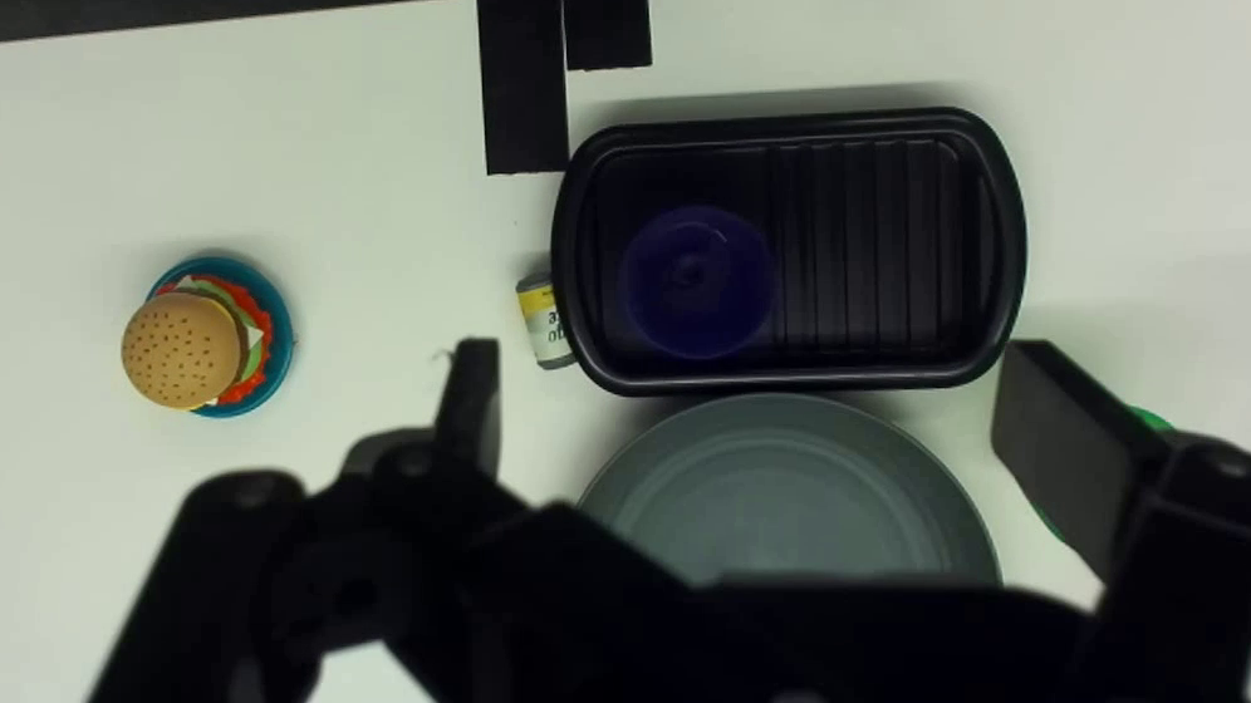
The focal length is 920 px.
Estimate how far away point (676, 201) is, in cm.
53.8
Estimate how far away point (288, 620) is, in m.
0.099
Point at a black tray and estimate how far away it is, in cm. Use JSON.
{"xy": [878, 192], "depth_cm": 52.6}
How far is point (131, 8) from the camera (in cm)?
143.4
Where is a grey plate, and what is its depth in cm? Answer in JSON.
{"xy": [771, 485], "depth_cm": 54.9}
